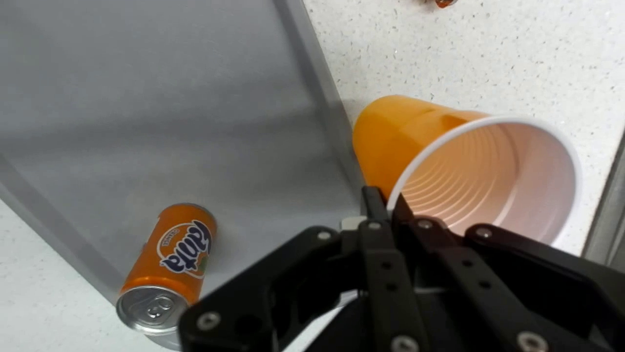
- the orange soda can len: 11.5 cm.
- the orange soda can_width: 5.5 cm.
